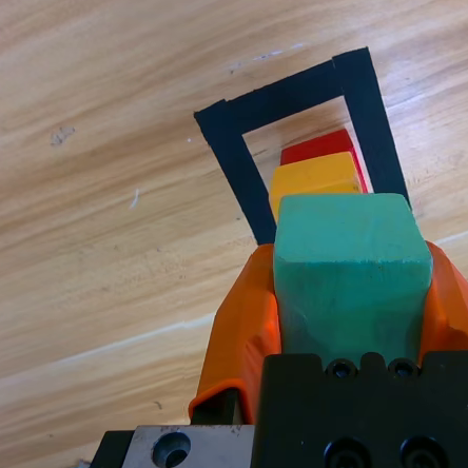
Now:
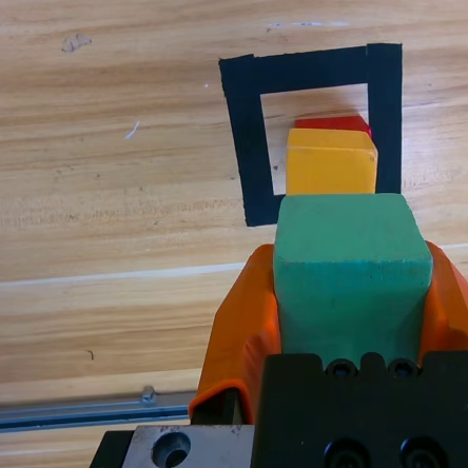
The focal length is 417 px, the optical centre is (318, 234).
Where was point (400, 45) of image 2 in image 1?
[366, 49]
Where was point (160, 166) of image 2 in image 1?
[169, 224]
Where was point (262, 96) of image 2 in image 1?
[244, 135]
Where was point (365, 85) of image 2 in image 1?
[342, 98]
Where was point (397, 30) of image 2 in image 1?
[359, 34]
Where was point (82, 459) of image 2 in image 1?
out of view
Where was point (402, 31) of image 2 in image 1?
[364, 34]
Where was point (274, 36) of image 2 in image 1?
[239, 76]
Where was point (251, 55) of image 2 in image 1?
[222, 100]
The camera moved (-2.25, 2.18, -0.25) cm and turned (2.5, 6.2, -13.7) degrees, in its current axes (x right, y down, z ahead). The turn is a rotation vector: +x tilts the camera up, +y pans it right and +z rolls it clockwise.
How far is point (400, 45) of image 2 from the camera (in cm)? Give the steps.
Same point in image 1: (366, 49)
Lens distortion: small
Corrected for the turn = (366, 49) rotated by (-2.5, -6.2, 13.7) degrees = (360, 83)
Shift in x = 360 - 400 = -40 px
Pixels from centre = 360 - 318 = 42 px
Depth = (focal length * move right - pixels from centre * move ahead) / shift = (417 * (-2.25) - 42 * (-0.25)) / (-40) = (-938.25 - (-10.5)) / (-40) = -927.75 / (-40) = 23.2 cm
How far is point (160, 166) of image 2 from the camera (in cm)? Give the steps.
Same point in image 1: (169, 224)
Lens distortion: small
Corrected for the turn = (169, 224) rotated by (-2.5, -6.2, 13.7) degrees = (121, 200)
Shift in x = 121 - 160 = -39 px
Pixels from centre = 121 - 318 = -197 px
Depth = (focal length * move right - pixels from centre * move ahead) / shift = (417 * (-2.25) - (-197) * (-0.25)) / (-39) = (-938.25 - 49.25) / (-39) = -987.5 / (-39) = 25.3 cm
